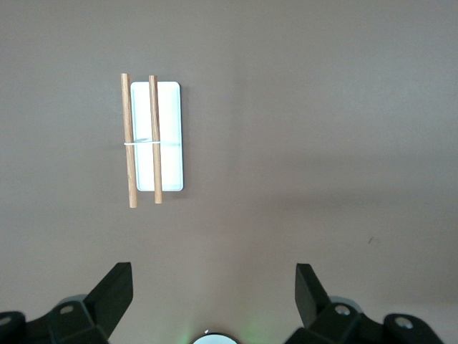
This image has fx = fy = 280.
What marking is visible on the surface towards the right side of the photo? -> There is a small, faint dark scratch or scribble on the otherwise plain surface.
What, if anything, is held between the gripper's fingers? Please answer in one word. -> Nothing
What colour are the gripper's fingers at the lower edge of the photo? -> Black
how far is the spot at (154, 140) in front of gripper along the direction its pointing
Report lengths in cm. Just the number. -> 36.2
